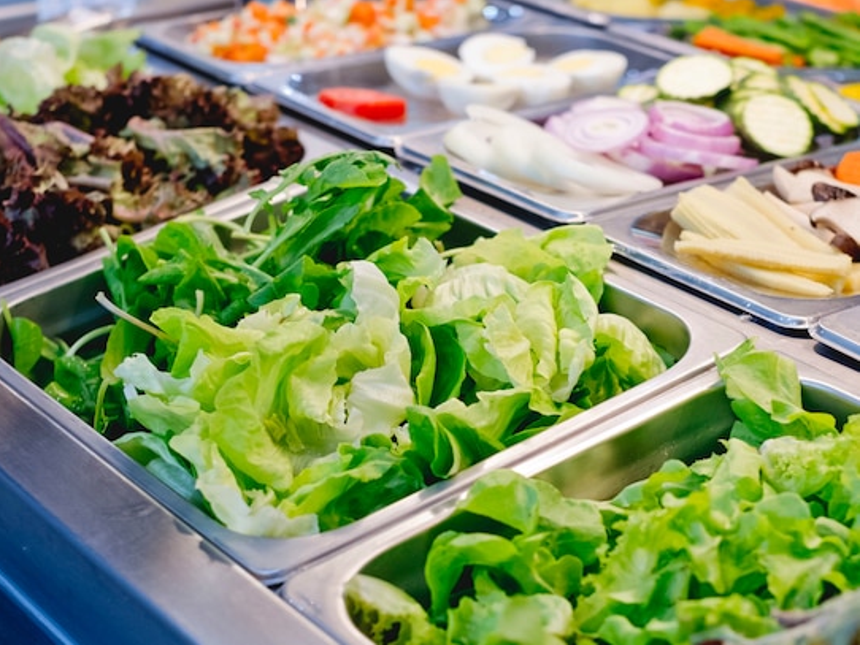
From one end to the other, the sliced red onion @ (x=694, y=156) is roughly 6 cm.
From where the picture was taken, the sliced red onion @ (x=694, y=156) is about 104 cm away.
